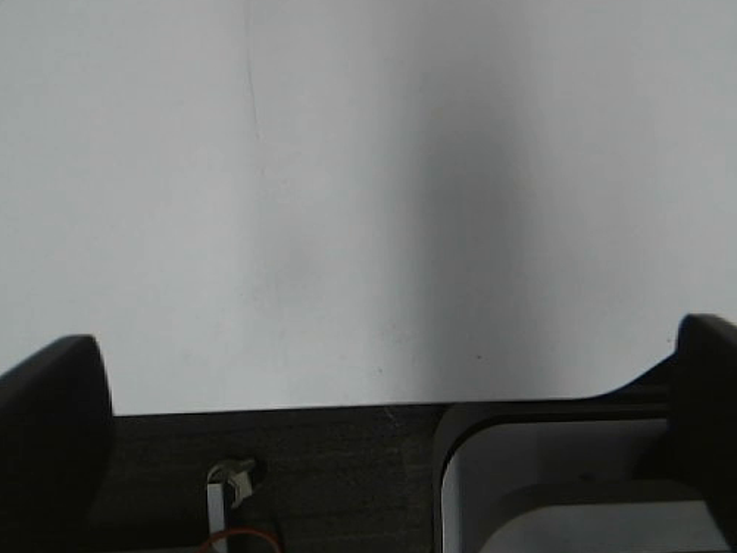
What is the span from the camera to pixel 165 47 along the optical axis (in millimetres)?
297

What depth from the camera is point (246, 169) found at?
0.301m

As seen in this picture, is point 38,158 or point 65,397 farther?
point 38,158

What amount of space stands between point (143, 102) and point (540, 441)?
62.3cm

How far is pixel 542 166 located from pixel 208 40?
148 mm

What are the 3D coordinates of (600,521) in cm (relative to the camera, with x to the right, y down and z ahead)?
(17.5, 18.3, 55.7)

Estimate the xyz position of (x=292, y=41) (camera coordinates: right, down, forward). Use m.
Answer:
(-0.032, -0.097, 0.296)

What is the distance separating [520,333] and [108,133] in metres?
0.190

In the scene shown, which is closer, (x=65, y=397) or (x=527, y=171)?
(x=65, y=397)

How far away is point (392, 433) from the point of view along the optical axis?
136.4 cm

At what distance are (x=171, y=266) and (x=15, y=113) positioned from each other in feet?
0.291

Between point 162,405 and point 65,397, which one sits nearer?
point 65,397

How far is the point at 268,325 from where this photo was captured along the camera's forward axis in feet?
1.009

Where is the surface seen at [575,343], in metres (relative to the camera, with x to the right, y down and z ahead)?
(0.087, 0.028, 0.306)

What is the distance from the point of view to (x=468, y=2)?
293 millimetres

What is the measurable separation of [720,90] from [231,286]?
0.219 m

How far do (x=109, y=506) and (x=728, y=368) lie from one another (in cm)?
144.7

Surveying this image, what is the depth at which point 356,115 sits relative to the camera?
29.8 centimetres

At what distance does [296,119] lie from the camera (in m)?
0.299

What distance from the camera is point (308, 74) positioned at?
29.7 cm

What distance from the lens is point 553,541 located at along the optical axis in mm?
560
